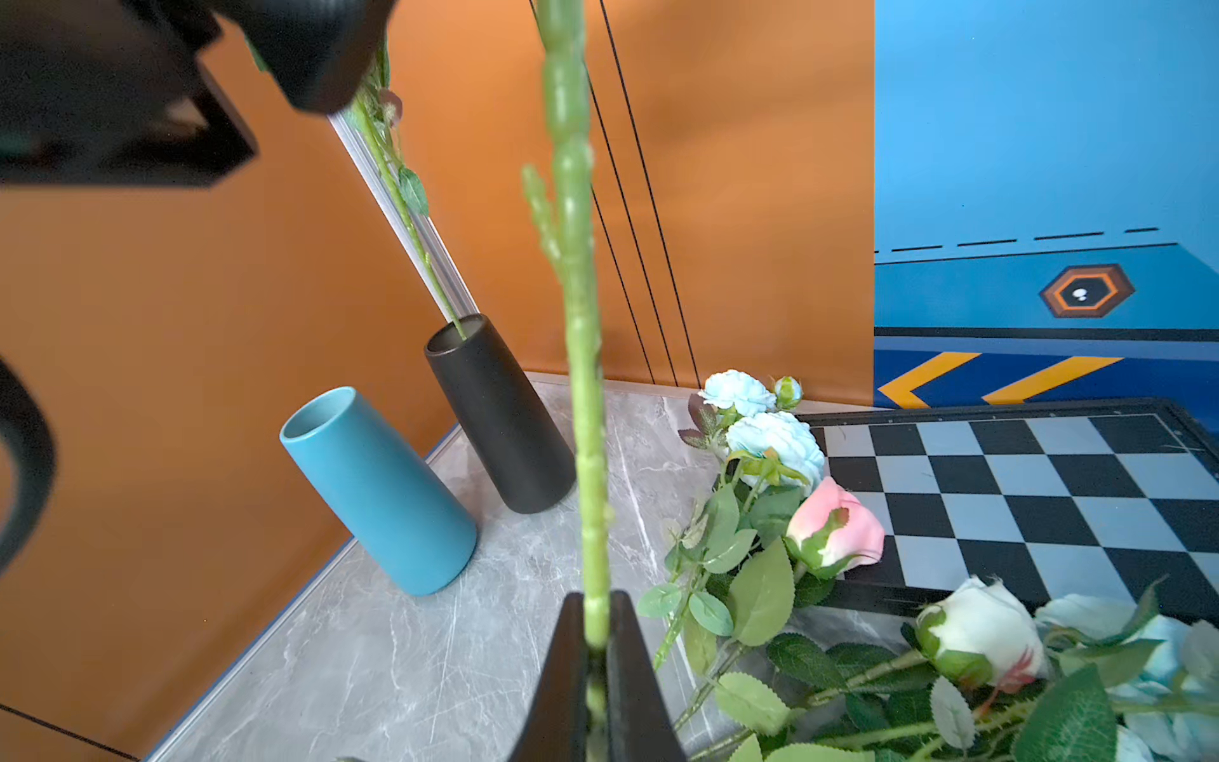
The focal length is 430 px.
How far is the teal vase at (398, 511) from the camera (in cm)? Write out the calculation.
Actual size ≈ 22.0 cm
Edge pixels: (306, 403), (455, 577)
Apparent size = √((455 − 306)² + (577 − 403)²) = 229 px
Distance from the camera = focal length × actual size ÷ apparent size = 430 × 22.0 ÷ 229 = 41.3 cm
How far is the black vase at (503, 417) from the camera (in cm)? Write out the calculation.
Actual size ≈ 21.6 cm
Edge pixels: (449, 324), (553, 504)
Apparent size = √((553 − 449)² + (504 − 324)²) = 208 px
Distance from the camera = focal length × actual size ÷ apparent size = 430 × 21.6 ÷ 208 = 44.7 cm
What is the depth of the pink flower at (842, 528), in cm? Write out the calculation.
Actual size ≈ 5.4 cm
Edge pixels: (810, 570), (862, 504)
Apparent size = √((862 − 810)² + (570 − 504)²) = 84 px
Distance from the camera = focal length × actual size ÷ apparent size = 430 × 5.4 ÷ 84 = 27.6 cm
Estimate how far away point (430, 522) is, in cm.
43.1
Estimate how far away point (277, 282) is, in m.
0.553
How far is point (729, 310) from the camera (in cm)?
49.6
